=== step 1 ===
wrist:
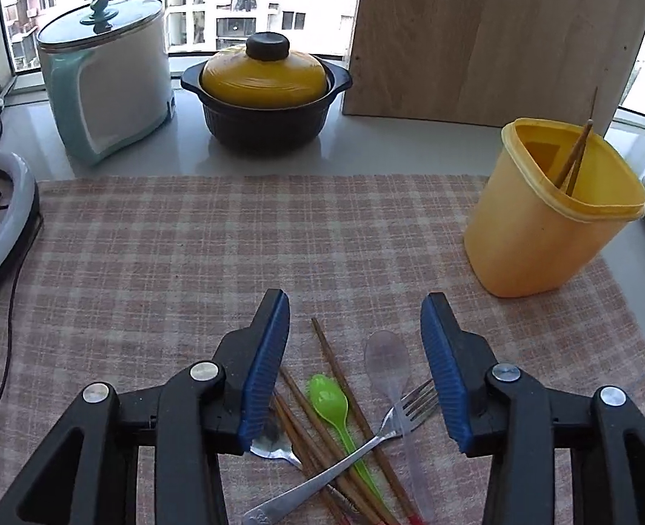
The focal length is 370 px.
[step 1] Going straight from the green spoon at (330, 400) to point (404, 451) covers 7 centimeters.
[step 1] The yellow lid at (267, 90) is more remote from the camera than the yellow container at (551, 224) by 11 centimeters.
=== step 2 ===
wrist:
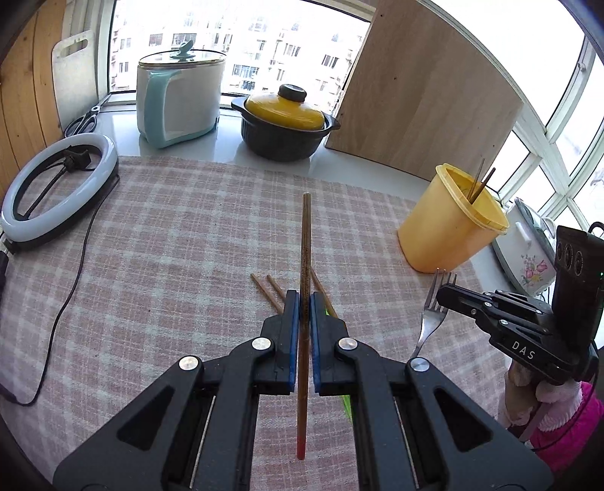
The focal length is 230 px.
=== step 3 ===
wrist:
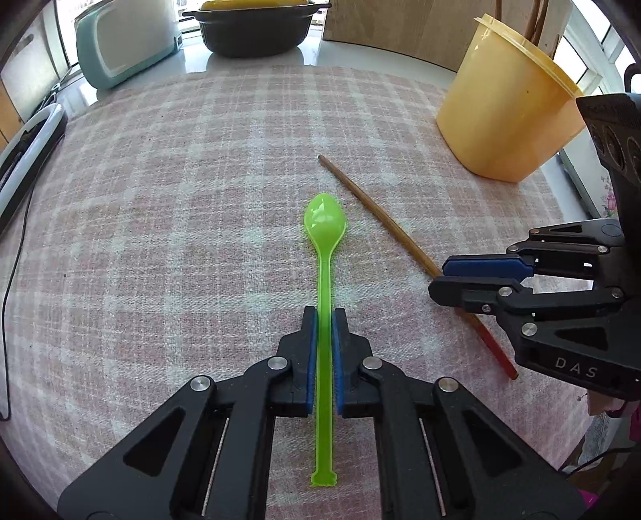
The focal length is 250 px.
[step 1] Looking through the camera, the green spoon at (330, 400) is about 26 centimeters away.
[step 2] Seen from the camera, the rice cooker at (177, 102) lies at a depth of 27 centimeters.
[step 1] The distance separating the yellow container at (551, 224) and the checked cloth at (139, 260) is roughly 35 centimeters.
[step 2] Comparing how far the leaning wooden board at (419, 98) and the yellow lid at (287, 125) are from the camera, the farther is the leaning wooden board.
